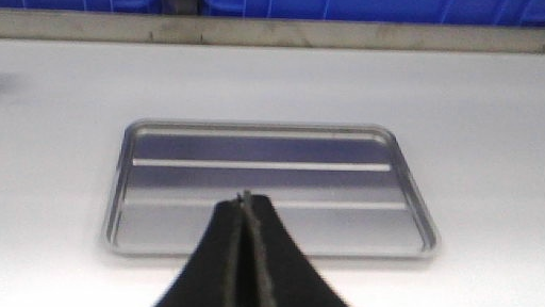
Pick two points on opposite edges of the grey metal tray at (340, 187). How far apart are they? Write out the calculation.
True span: about 23.9 cm
Opposite edges: (113, 188), (418, 191)
Apparent span = sqrt((418 - 113)^2 + (191 - 188)^2) = 305 px
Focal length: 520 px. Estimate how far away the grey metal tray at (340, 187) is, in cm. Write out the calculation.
Depth = focal length * true span / apparent span = 520 * 23.9 / 305 = 40.7 cm
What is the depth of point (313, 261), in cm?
36.5
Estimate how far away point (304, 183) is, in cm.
42.3
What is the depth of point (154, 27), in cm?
59.0
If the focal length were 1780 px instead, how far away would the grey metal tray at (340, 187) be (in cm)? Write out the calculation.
Depth = focal length * true span / apparent span = 1780 * 23.9 / 305 = 139.5 cm
